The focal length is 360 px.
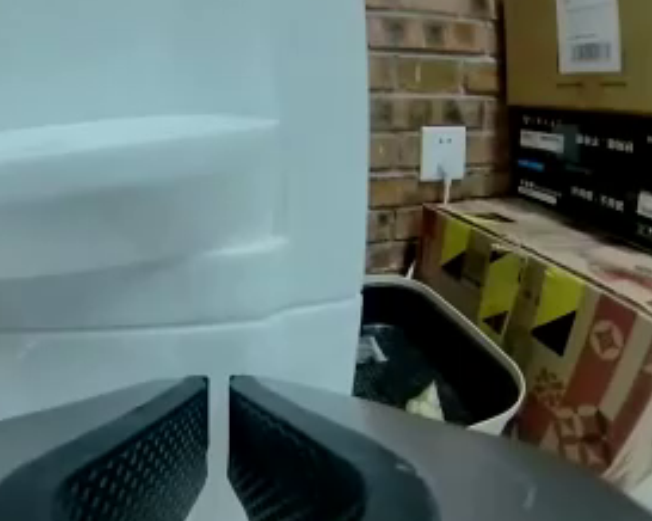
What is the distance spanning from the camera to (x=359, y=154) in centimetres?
10.6

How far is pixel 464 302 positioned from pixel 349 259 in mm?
444

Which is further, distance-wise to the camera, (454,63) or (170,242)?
(454,63)

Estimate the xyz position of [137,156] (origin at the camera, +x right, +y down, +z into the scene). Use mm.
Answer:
(-47, -26, 79)

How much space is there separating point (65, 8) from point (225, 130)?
0.236 feet

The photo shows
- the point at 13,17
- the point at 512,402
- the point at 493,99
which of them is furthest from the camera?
the point at 493,99

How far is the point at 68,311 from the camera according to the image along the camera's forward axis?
0.095m

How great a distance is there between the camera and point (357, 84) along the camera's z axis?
9.7 centimetres

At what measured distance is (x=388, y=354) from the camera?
0.483 meters

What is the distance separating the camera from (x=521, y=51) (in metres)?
0.523

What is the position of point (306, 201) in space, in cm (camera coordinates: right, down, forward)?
(-0.5, -1.7, 10.5)

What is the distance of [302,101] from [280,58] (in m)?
0.014

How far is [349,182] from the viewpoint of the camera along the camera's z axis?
0.355 ft

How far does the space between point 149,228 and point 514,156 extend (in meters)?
0.700

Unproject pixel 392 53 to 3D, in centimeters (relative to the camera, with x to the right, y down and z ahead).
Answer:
(11.6, -30.7, 50.7)

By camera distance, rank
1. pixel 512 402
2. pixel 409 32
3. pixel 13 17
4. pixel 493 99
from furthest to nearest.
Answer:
pixel 493 99
pixel 409 32
pixel 512 402
pixel 13 17

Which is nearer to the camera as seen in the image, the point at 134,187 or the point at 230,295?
the point at 134,187

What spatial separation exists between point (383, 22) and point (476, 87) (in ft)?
0.658

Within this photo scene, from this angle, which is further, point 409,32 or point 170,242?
point 409,32

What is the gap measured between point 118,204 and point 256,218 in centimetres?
3.9

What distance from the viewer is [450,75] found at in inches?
21.76

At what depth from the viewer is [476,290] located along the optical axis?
494 mm

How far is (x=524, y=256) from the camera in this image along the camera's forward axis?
41.7 cm
